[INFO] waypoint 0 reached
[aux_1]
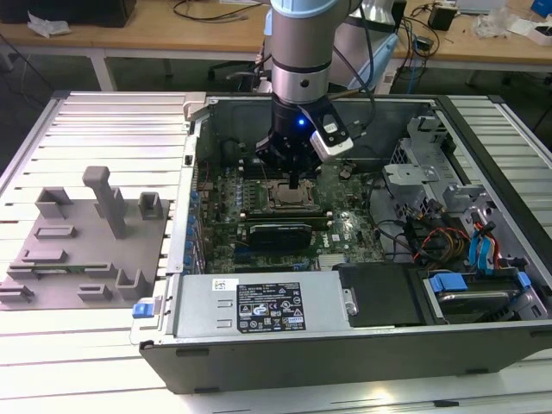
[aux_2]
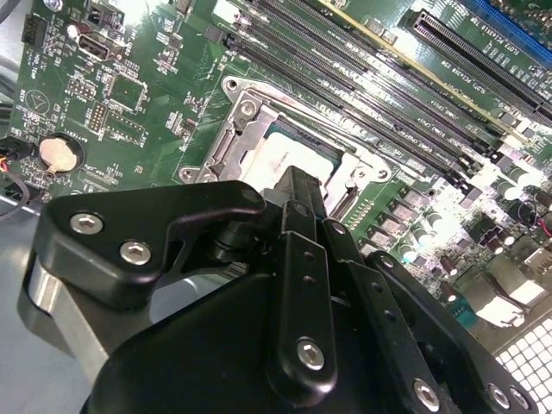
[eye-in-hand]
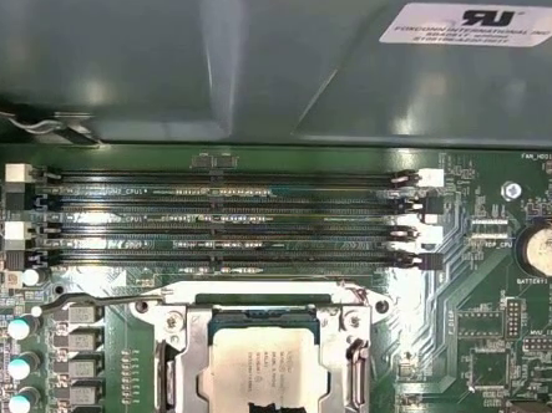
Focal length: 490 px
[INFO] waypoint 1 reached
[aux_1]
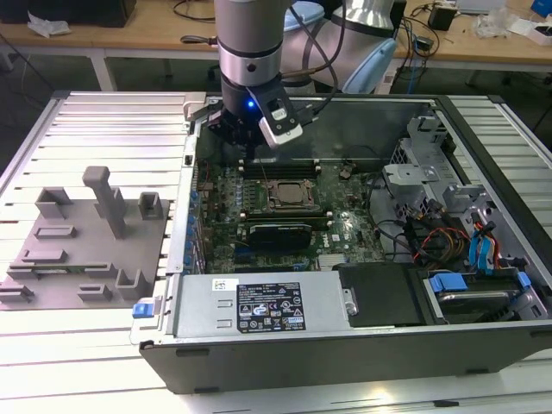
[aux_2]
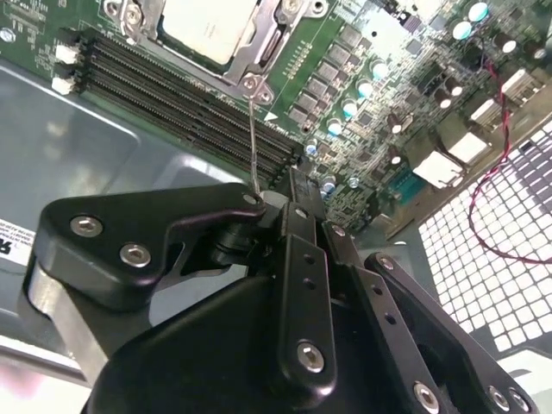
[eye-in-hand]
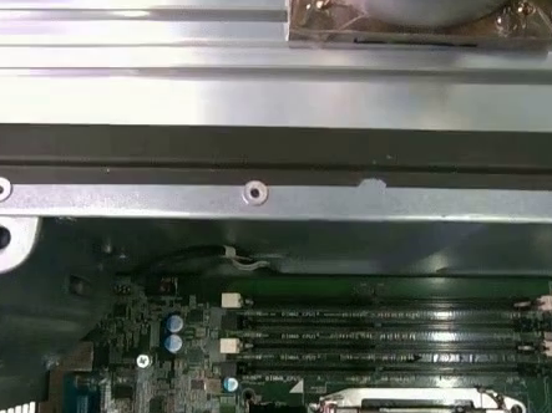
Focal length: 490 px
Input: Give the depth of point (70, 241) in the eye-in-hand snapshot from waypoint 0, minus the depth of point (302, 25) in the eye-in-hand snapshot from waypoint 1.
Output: -115 mm
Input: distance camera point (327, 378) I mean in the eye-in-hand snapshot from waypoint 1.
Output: 234 mm
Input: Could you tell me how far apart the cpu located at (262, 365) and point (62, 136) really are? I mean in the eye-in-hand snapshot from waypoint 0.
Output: 116 mm
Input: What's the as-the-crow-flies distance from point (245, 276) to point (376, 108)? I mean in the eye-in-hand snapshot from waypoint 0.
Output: 84 mm
